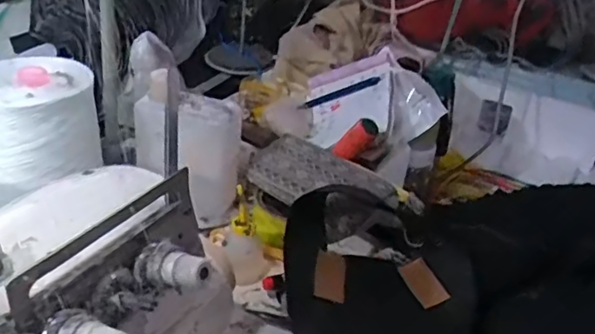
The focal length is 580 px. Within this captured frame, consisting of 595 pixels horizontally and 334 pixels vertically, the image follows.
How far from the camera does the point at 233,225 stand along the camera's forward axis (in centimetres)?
59.2

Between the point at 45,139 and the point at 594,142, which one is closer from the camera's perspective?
the point at 45,139

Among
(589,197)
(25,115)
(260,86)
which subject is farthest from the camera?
(260,86)

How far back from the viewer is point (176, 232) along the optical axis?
1.230 ft

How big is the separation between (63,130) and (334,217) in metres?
0.29

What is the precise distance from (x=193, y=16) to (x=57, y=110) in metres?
0.45

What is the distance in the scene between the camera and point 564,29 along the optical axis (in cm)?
92.5

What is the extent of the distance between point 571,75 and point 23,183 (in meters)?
0.80

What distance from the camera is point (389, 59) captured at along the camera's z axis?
0.76 meters

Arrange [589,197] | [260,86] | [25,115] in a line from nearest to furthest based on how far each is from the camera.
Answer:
[25,115] → [589,197] → [260,86]

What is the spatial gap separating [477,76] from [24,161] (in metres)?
0.76

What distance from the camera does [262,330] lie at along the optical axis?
0.56m

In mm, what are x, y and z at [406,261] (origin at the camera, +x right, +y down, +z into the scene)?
(119, 103, 638)

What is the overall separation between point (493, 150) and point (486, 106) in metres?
0.08

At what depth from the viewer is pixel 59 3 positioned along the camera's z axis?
913 millimetres

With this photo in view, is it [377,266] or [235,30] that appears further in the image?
[235,30]

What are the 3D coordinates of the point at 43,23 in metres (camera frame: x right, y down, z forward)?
(-0.396, -0.224, 0.910)

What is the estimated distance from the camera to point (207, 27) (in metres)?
1.02

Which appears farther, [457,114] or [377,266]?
[457,114]

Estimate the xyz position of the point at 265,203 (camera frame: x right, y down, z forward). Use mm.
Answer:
(-36, 41, 661)

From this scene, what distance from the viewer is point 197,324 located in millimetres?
415

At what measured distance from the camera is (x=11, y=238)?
0.33 metres

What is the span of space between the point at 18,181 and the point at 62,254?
33.6cm
